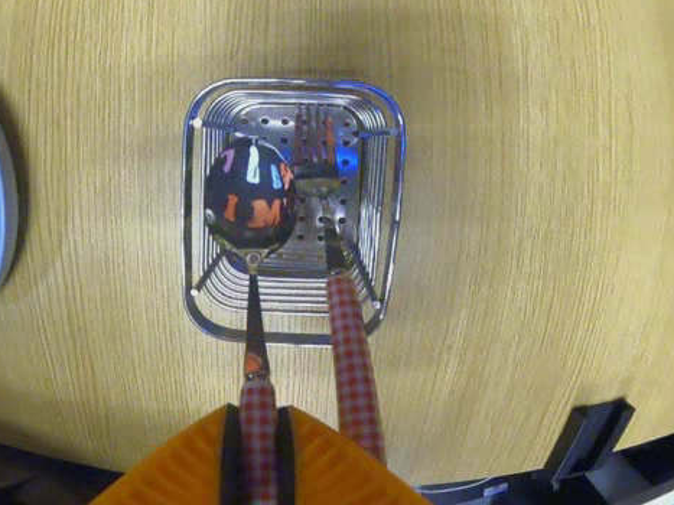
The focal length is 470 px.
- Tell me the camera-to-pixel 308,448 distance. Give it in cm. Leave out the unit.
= 11.9
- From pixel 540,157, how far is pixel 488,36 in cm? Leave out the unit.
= 8.6
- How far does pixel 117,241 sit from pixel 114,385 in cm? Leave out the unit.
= 12.0
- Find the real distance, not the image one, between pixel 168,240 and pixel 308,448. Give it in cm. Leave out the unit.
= 18.3
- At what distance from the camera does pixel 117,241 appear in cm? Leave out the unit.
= 26.0
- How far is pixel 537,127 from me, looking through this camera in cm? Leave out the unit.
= 25.3
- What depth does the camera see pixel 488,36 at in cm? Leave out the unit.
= 23.8
